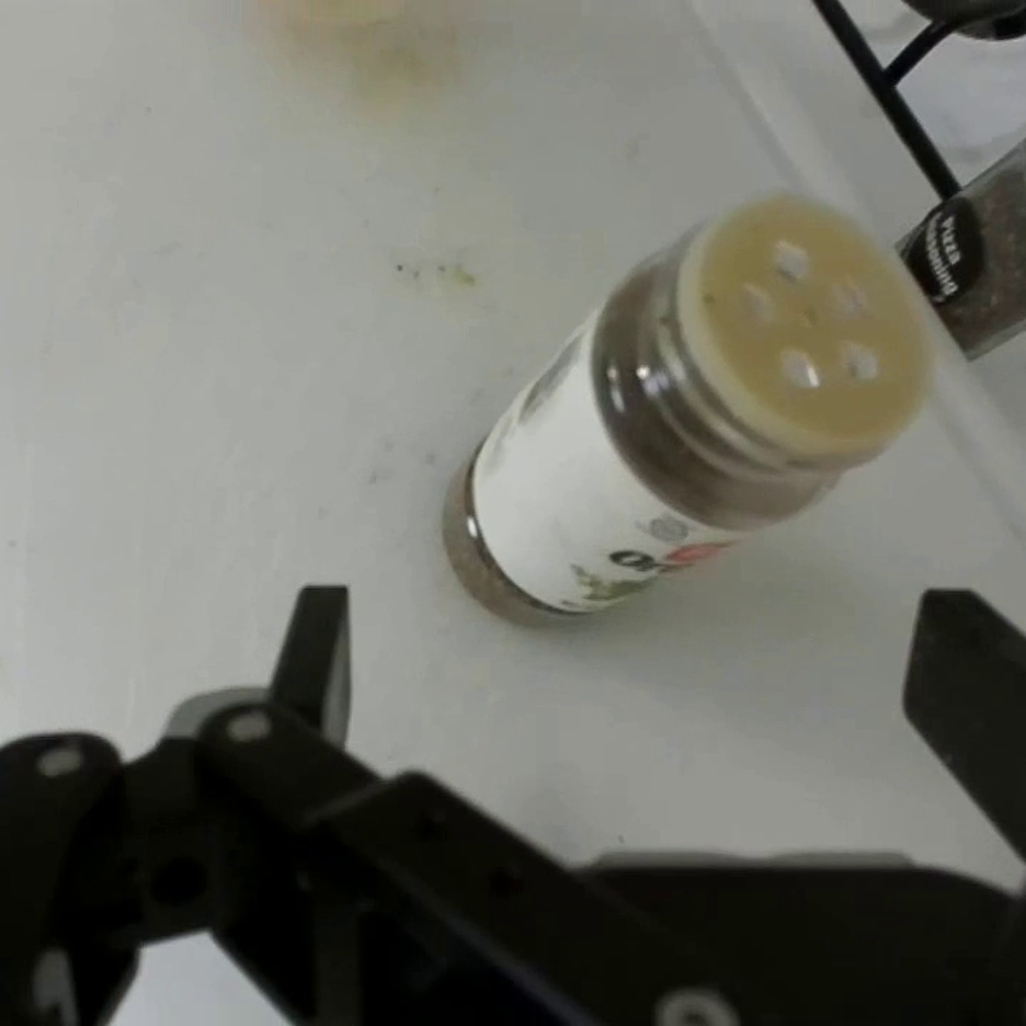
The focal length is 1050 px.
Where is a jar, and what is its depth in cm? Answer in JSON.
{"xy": [736, 382], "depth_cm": 13.8}
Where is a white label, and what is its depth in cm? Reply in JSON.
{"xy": [583, 532], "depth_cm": 17.9}
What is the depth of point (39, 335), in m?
0.224
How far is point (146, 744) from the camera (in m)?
0.205
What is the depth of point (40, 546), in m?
0.211
